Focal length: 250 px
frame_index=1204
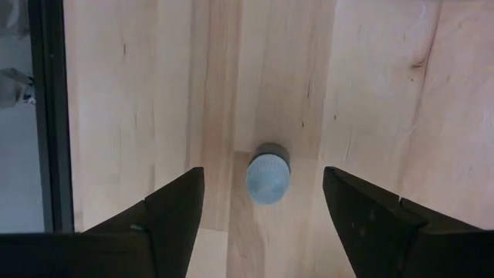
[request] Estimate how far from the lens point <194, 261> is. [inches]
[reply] The photo places point <194, 261> at a depth of 5.8 in.
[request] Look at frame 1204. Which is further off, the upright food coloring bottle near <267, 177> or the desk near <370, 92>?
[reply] Between the upright food coloring bottle near <267, 177> and the desk near <370, 92>, the object deeper in the scene is the desk.
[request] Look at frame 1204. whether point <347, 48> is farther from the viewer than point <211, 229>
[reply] nope
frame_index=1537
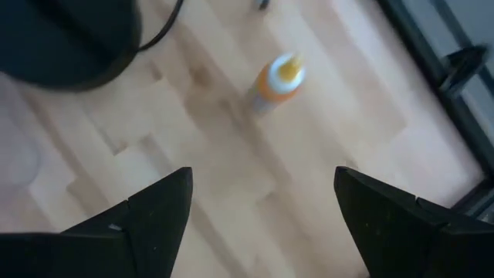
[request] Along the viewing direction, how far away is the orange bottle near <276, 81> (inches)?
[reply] From the viewpoint of this photo, the orange bottle near <276, 81> is 7.7 in away.
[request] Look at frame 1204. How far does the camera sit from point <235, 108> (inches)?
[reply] By my estimate, point <235, 108> is 5.1 in from the camera.
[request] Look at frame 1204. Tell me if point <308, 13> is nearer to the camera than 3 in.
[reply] nope
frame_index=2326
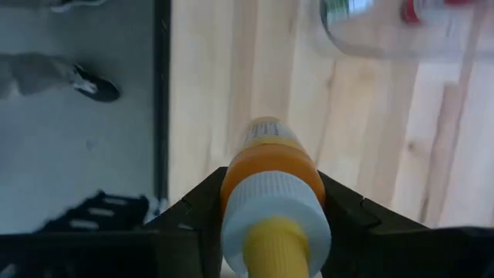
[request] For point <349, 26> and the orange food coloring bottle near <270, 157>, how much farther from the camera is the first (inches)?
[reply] Compared with the orange food coloring bottle near <270, 157>, point <349, 26> is farther from the lens by 7.2 in.
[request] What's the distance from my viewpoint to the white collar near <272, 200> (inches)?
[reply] From where the picture was taken, the white collar near <272, 200> is about 2.6 in away.
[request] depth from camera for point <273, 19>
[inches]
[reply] Seen from the camera, point <273, 19> lies at a depth of 10.6 in.
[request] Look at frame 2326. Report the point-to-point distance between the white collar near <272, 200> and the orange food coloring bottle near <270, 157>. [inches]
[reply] The Euclidean distance from the white collar near <272, 200> to the orange food coloring bottle near <270, 157> measures 0.8 in.
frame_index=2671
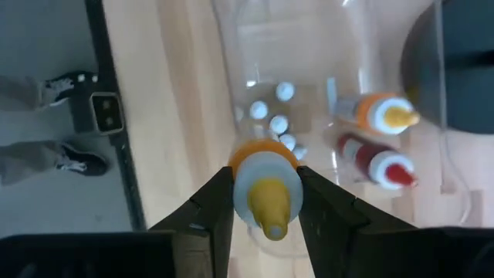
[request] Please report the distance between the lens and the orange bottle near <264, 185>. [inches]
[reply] The range from the camera to the orange bottle near <264, 185> is 3.5 in.
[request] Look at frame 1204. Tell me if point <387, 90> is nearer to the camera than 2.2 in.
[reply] nope
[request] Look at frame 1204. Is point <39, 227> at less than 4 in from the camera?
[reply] nope
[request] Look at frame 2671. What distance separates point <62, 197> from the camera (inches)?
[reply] The scene depth at point <62, 197> is 12.8 in.
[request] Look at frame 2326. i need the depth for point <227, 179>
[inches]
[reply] The camera sees point <227, 179> at a depth of 3.2 in.
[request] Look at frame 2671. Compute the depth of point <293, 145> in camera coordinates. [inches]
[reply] Measured from the camera, point <293, 145> is 10.1 in away.
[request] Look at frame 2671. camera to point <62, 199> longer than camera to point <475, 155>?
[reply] yep
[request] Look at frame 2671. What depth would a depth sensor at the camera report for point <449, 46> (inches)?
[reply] Point <449, 46> sits 9.7 in from the camera.
